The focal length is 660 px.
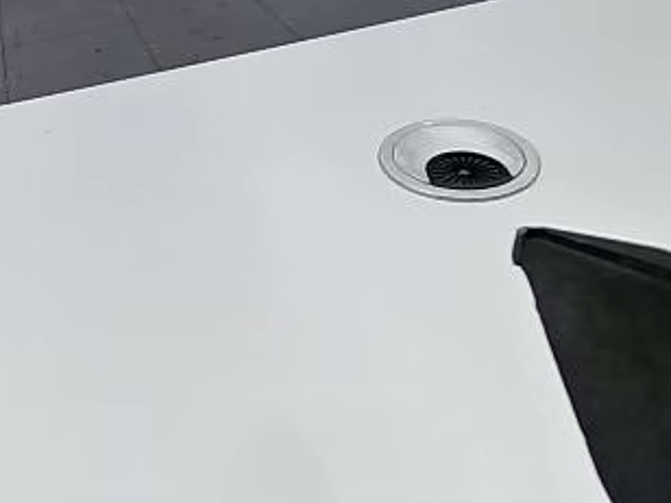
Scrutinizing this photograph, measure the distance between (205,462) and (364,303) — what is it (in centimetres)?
7.4

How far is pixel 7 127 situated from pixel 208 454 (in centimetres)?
21.7

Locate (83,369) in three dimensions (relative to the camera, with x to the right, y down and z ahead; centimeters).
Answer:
(-7.8, 3.7, 19.7)

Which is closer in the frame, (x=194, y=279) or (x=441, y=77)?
(x=194, y=279)

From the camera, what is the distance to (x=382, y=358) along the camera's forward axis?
201 millimetres

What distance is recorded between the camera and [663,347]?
0.073m

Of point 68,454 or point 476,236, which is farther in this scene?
point 476,236

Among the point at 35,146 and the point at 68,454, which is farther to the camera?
the point at 35,146

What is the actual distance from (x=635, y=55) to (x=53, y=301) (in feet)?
0.984

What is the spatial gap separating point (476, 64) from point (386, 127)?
75 mm

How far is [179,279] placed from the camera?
0.227m

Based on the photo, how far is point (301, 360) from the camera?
0.659ft

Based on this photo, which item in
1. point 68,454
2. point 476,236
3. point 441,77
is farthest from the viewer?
point 441,77

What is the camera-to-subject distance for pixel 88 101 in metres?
0.325

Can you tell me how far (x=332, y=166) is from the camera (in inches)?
10.98

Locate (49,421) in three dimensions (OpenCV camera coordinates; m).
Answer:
(-0.083, 0.050, 0.183)

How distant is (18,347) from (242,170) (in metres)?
0.117

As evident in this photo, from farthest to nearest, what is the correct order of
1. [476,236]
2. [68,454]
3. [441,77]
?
1. [441,77]
2. [476,236]
3. [68,454]

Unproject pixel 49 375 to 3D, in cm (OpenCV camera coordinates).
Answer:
(-8.9, 3.9, 19.6)

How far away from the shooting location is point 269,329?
209 millimetres

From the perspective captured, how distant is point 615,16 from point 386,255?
0.238 m

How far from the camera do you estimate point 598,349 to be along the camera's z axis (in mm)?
85

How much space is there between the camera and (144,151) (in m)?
0.288
